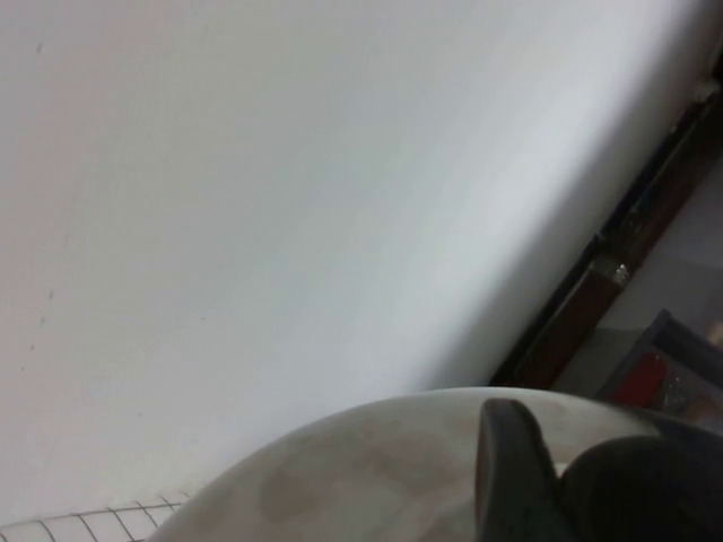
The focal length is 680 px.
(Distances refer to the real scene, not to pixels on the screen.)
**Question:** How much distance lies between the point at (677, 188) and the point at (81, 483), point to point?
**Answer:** They're about 207.8 cm apart.

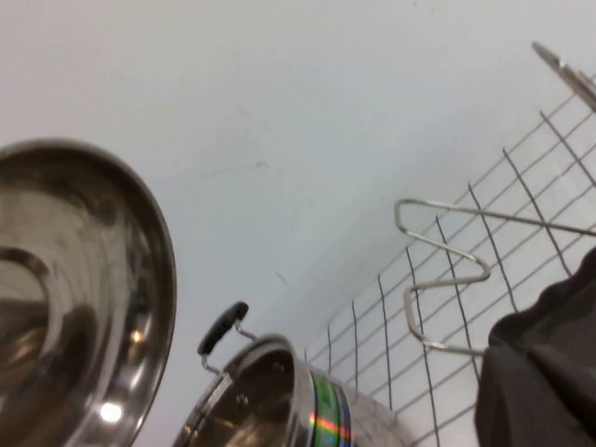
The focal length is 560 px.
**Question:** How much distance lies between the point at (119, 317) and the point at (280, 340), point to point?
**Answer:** They're about 14.9 cm apart.

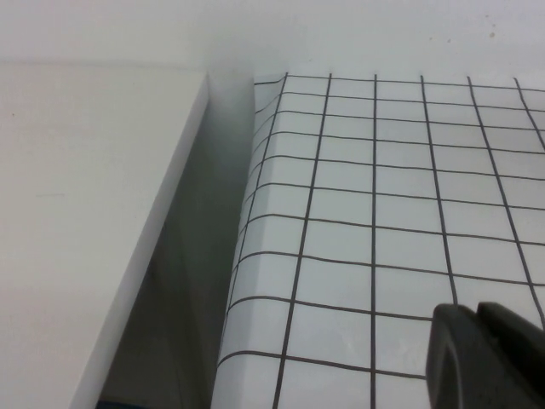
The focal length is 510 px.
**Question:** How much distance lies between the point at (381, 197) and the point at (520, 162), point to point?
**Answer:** They're about 12.9 cm apart.

